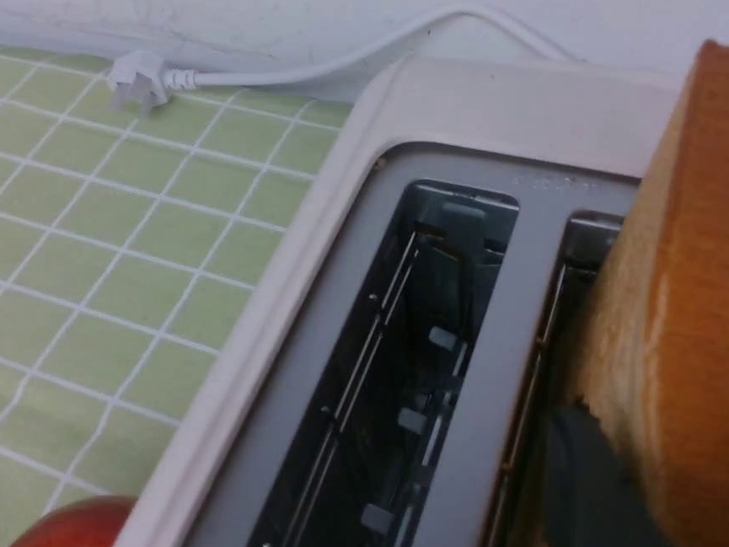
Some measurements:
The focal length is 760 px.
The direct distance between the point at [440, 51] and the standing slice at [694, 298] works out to 0.346 m.
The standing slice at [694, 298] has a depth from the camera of 0.103 m.
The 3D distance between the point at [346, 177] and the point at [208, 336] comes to 0.197 m.
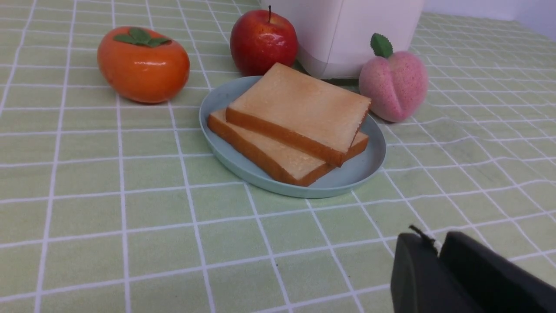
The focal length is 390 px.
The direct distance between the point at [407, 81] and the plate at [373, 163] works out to 0.111 m.
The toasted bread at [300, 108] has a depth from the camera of 0.370 m.
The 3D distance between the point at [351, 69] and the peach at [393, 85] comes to 0.069 m.
